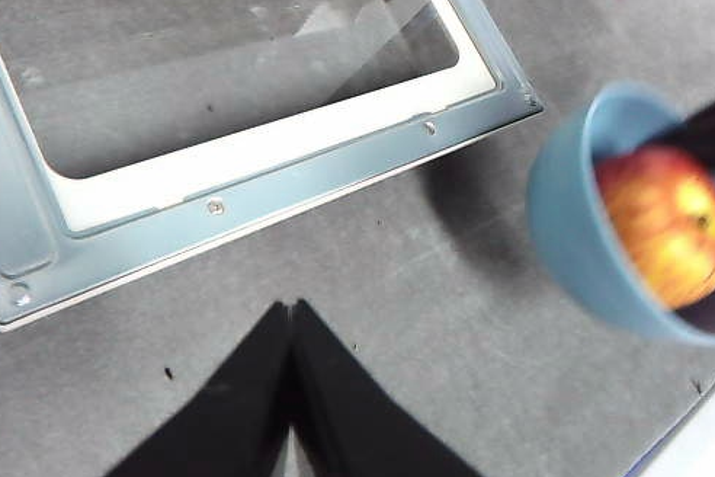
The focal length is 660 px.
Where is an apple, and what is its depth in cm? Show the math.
Position in the image: (673, 217)
Endpoints: (639, 150), (710, 292)
Size in the image = sqrt((710 - 639)^2 + (292 - 150)^2) = 159 px
Physical size ≈ 7.2 cm
Depth = focal length * physical size / size in the image = 660 * 7.2 / 159 = 29.9 cm
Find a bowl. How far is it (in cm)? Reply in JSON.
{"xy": [576, 239], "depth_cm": 29.9}
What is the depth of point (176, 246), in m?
0.248
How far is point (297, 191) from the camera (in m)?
0.281
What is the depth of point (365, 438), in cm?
7.5
